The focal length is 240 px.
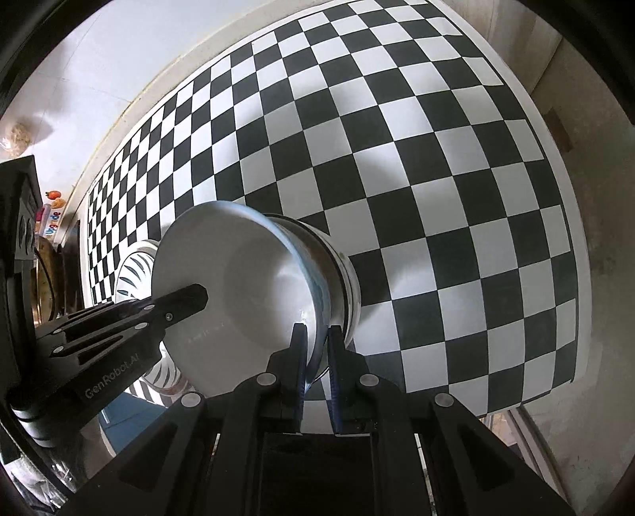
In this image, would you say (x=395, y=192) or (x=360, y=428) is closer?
(x=360, y=428)

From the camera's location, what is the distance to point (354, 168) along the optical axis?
217 millimetres

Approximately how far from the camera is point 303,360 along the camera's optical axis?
0.300 ft

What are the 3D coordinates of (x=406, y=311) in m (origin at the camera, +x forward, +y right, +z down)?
(0.205, 0.081, 0.040)

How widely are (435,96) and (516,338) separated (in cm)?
25.3

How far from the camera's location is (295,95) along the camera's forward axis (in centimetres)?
23.4

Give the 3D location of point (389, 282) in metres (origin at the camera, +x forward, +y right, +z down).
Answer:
(0.210, 0.066, 0.014)

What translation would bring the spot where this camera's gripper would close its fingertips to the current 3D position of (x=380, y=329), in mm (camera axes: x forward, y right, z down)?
(84, 58, 21)

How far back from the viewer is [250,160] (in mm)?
255

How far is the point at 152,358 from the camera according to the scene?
108 millimetres

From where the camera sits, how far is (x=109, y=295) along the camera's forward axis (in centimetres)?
39.1

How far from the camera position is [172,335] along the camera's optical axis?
147mm

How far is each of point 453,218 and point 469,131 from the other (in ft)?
0.306

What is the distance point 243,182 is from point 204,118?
5.73 inches

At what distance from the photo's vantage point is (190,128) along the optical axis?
0.292 m

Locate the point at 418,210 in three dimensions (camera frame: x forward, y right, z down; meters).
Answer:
(0.199, 0.091, -0.049)

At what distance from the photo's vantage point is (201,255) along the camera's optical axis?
0.154m

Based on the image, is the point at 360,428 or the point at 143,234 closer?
the point at 360,428

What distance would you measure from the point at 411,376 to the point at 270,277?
0.524 feet

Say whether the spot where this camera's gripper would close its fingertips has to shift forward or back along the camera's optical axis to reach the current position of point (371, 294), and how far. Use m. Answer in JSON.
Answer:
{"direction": "forward", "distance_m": 0.087}

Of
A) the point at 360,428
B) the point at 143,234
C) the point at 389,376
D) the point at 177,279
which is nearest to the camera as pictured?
the point at 360,428

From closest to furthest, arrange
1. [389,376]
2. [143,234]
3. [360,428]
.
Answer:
[360,428] → [389,376] → [143,234]

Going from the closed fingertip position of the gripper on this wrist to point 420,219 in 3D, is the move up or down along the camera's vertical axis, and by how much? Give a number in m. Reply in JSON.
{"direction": "up", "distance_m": 0.078}

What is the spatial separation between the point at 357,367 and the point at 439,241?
0.154 meters

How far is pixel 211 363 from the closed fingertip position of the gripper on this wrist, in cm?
8.8

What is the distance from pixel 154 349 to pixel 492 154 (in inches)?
12.10

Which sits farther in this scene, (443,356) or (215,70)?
(215,70)
